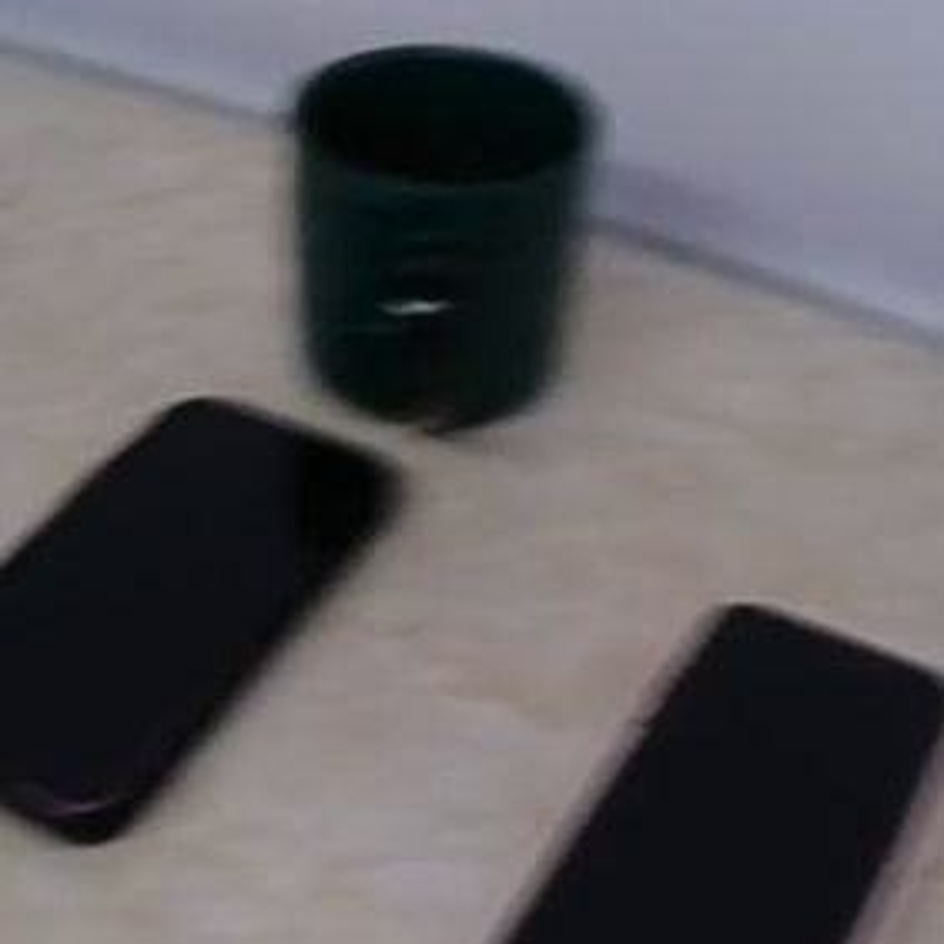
### Is the dark green mug at column 487, row 152 or the phone at column 98, row 654 the nearer one?
the phone

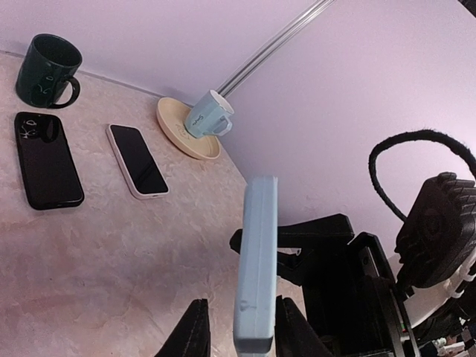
### Is the dark green mug at column 42, row 59 or the light blue cup at column 209, row 118 the nearer one?
the dark green mug

